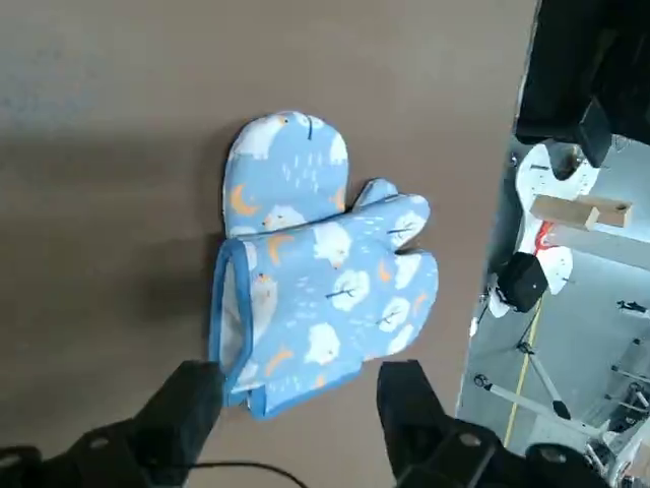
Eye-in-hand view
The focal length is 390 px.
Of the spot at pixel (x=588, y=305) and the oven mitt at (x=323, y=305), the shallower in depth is the oven mitt at (x=323, y=305).
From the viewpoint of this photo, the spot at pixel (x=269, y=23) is 27.2 cm away.
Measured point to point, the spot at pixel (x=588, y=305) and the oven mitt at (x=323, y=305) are 346.3 cm apart.
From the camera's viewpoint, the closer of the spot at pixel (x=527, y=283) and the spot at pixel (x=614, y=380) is the spot at pixel (x=527, y=283).
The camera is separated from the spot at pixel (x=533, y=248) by 195.4 cm.
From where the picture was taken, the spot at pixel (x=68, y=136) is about 22.5 cm away.
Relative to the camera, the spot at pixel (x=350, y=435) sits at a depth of 47.2 cm.
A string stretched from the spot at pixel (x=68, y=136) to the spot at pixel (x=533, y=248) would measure 209.3 cm.
